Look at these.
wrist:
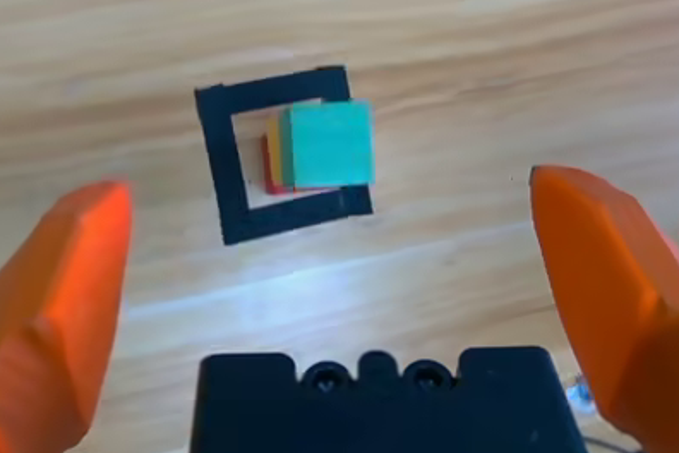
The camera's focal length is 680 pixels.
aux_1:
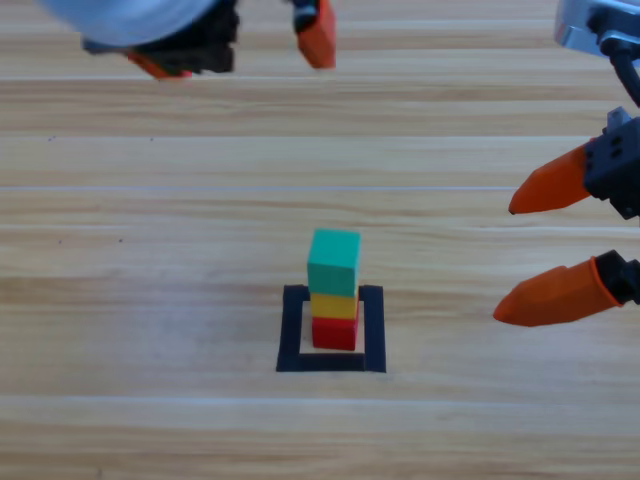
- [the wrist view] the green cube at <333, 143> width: 1.9 in.
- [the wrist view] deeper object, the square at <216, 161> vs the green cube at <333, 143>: The square.
